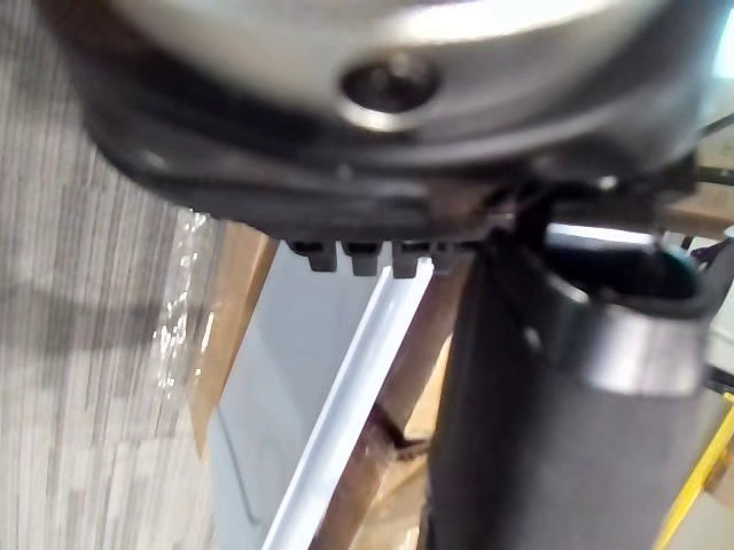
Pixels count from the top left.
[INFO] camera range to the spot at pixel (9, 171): 0.491 m
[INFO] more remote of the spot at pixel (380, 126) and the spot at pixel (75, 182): the spot at pixel (75, 182)
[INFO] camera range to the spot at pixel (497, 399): 0.055 m
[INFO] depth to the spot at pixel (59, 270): 0.577 m
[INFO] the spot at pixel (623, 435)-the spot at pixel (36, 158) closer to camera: the spot at pixel (623, 435)
